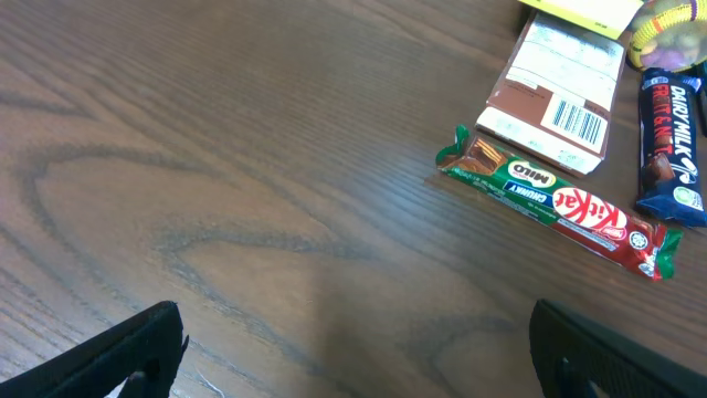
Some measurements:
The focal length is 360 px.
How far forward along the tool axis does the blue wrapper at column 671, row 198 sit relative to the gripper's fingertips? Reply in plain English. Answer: Moving straight along its axis, the tool tip reaches the level of the blue wrapper at column 671, row 198 after 0.119 m.
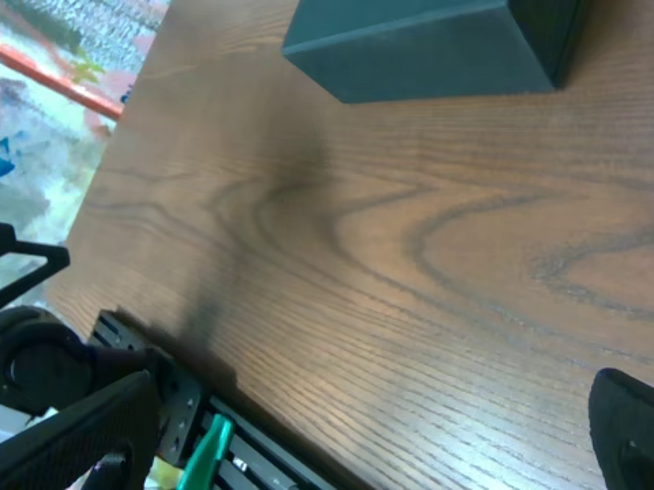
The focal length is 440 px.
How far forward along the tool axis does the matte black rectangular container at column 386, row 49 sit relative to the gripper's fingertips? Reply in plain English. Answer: Moving straight along its axis, the tool tip reaches the level of the matte black rectangular container at column 386, row 49 after 0.248 m.
